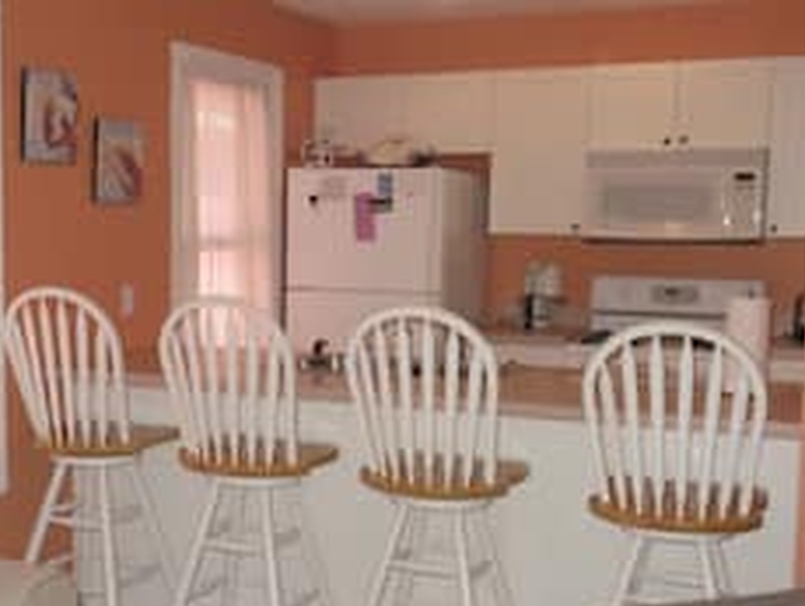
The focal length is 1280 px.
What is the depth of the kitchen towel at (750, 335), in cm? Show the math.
Endpoints: (766, 297), (765, 376)
True size ≈ 20.2 cm
Apparent size = √((766 - 765)² + (376 - 297)²) = 79 px
Distance = focal length × true size / apparent size = 1280 × 20.2 / 79 = 327.3 cm
